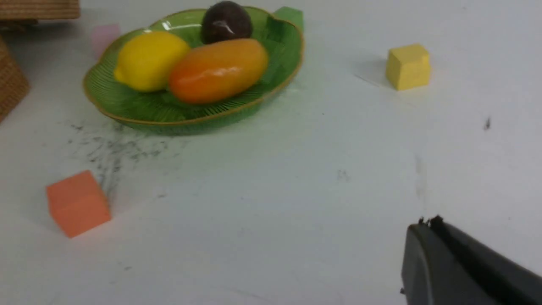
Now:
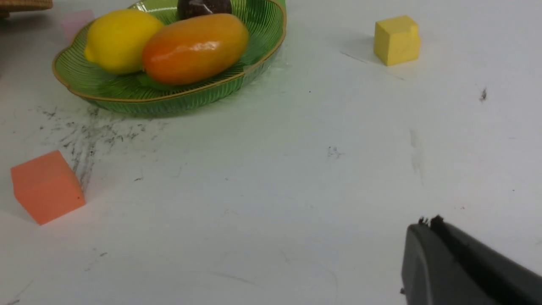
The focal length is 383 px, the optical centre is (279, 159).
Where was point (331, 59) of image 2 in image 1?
[345, 82]
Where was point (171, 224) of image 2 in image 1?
[191, 242]
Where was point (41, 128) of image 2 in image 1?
[70, 141]
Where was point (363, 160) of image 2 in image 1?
[372, 188]
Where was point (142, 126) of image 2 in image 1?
[164, 144]
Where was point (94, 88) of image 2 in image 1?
[120, 104]
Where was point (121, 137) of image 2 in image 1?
[145, 154]
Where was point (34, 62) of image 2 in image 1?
[62, 73]
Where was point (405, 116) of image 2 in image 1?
[414, 145]
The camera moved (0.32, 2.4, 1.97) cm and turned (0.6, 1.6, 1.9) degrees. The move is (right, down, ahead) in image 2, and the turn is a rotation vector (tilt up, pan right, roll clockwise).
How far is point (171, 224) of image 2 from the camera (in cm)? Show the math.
Match in image 1: (191, 242)
Lens distortion: small
Without the rotation = (191, 242) rotated by (-0.6, -1.6, -1.9) degrees = (182, 250)
Disparity in y = 250 − 224 = 26 px
Pixels from centre = 250 − 159 = 91 px
Depth = (focal length × move down − pixels from centre × move ahead) / disparity = (383 × 2.4 − 91 × 1.97) / 26 = (919.2 − 179.27) / 26 = 739.93 / 26 = 28.5 cm
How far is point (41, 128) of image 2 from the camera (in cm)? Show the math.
Match in image 1: (70, 141)
Lens distortion: small
Without the rotation = (70, 141) rotated by (-0.6, -1.6, -1.9) degrees = (56, 152)
Disparity in y = 152 − 128 = 24 px
Pixels from centre = 152 − 159 = -7 px
Depth = (focal length × move down − pixels from centre × move ahead) / disparity = (383 × 2.4 − (-7) × 1.97) / 24 = (919.2 − (-13.79)) / 24 = 932.99 / 24 = 38.9 cm
